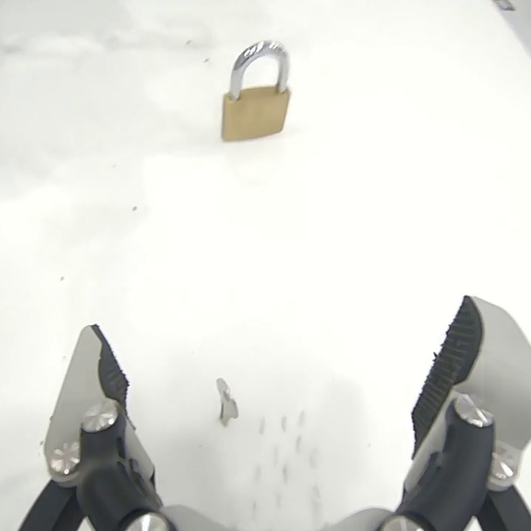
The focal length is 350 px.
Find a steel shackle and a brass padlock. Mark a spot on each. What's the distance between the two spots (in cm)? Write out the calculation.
Steel shackle: pixel (272, 48), depth ≈ 19.5 cm
Brass padlock: pixel (252, 113), depth ≈ 23.0 cm
Gap in the image plane ≈ 2.2 cm
Depth gap = 23.0 - 19.5 = 3.5 cm
Distance = √(gap in the image plane² + depth gap²) = √(2.2² + 3.5²) = 4.1 cm
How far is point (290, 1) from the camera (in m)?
0.32
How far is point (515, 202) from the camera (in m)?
0.27
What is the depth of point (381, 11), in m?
0.33
